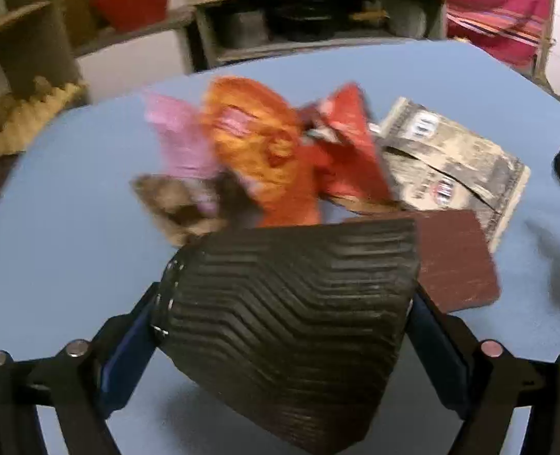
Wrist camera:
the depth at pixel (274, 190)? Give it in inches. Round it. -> 7 in or so.
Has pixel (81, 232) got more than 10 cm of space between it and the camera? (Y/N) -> Y.
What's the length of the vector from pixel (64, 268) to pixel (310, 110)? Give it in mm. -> Close to 211 mm.
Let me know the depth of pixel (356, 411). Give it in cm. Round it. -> That's 8 cm.
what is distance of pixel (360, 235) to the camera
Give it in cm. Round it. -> I'd estimate 9 cm.
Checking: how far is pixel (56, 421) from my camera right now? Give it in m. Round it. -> 0.13 m, roughly.
